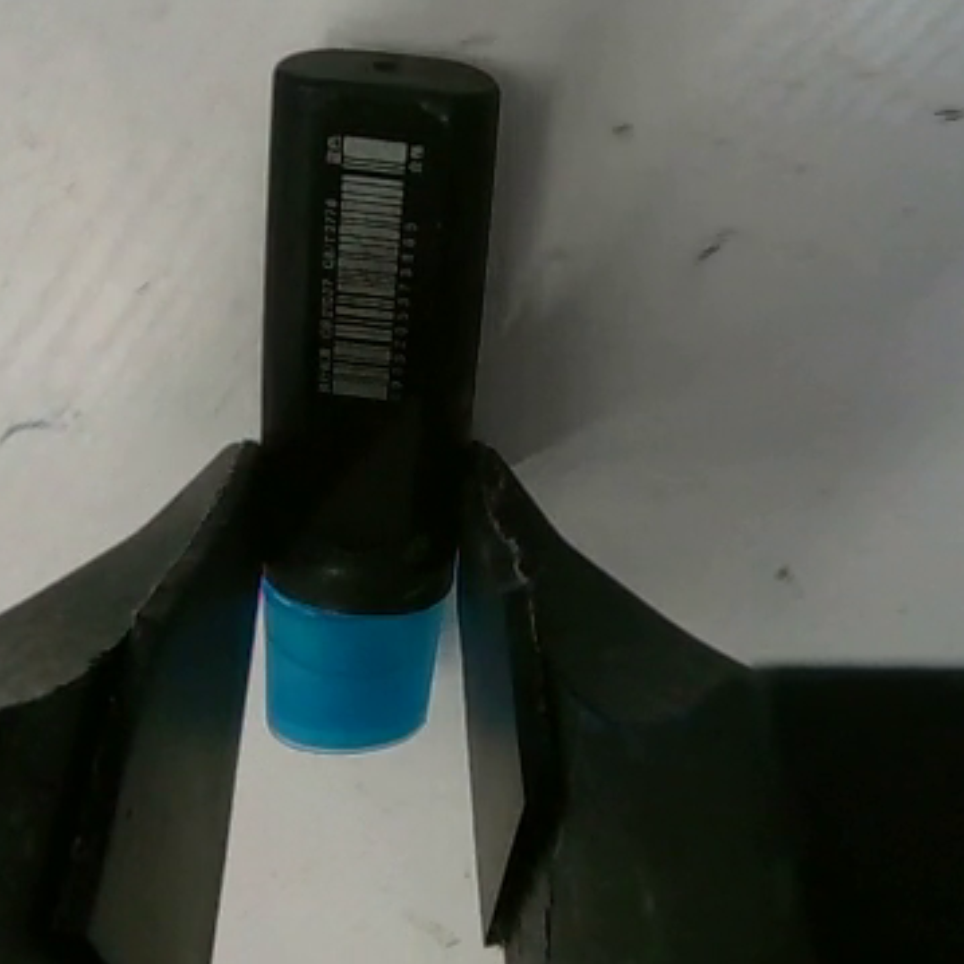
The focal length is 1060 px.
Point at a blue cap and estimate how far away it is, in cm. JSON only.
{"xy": [345, 675], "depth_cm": 15.2}
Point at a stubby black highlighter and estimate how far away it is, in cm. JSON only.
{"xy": [382, 138], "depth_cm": 10.9}
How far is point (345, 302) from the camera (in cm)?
11.8
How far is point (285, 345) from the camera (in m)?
0.123
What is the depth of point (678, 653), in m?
0.079
